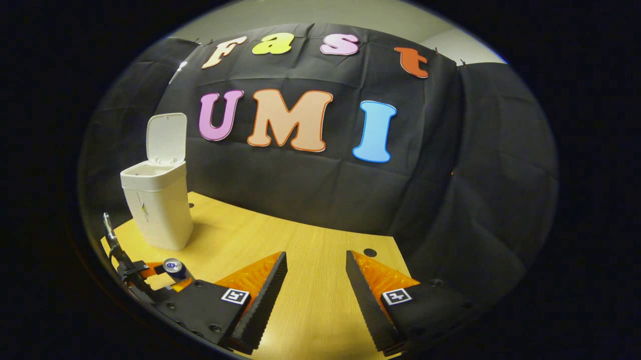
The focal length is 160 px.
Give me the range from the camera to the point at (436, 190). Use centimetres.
Looks like 66.1 centimetres.
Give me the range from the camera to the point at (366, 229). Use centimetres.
Looks like 74.7 centimetres.
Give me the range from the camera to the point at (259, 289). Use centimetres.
Looks like 8.4 centimetres.
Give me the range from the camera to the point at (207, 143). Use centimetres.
Looks like 66.4 centimetres.
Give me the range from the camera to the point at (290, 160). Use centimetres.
Looks like 67.0 centimetres.
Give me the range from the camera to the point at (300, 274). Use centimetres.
Looks like 42.2 centimetres.
